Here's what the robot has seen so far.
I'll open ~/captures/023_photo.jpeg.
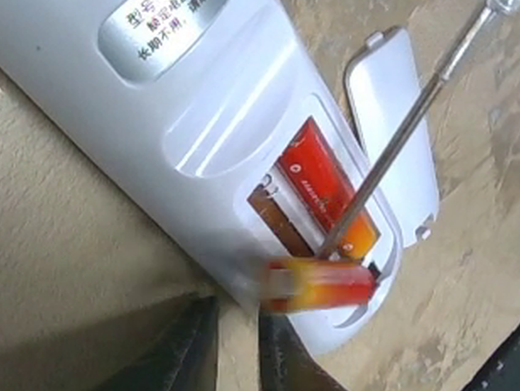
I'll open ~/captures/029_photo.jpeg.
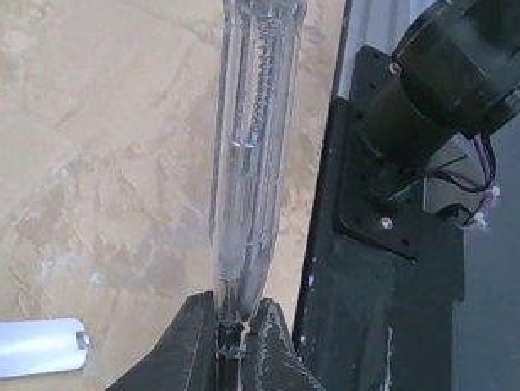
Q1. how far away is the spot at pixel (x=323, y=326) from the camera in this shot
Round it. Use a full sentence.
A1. Seen from the camera, the spot at pixel (x=323, y=326) lies at a depth of 16 inches.

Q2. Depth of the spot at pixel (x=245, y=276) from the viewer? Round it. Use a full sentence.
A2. From the viewpoint of this photo, the spot at pixel (x=245, y=276) is 5 inches away.

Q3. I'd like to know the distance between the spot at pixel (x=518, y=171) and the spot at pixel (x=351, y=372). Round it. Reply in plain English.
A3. Straight-line distance, the spot at pixel (x=518, y=171) to the spot at pixel (x=351, y=372): 12 inches.

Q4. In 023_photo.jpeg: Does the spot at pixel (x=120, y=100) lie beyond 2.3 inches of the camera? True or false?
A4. true

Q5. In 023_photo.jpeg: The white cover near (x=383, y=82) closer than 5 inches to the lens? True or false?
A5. false

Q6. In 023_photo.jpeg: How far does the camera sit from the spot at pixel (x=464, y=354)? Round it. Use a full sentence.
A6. The range from the camera to the spot at pixel (x=464, y=354) is 11 inches.

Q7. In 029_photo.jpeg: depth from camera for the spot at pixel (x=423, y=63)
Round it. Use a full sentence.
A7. Seen from the camera, the spot at pixel (x=423, y=63) lies at a depth of 17 inches.

